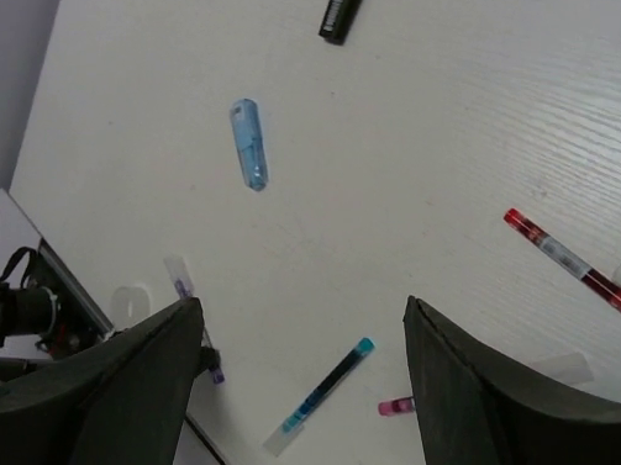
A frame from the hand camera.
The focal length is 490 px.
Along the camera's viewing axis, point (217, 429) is 0.452 m out.
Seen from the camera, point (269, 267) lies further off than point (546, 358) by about 0.149 m.
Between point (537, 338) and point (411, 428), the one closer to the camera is point (537, 338).
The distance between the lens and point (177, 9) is 0.554 m.
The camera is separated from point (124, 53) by 0.621 m.
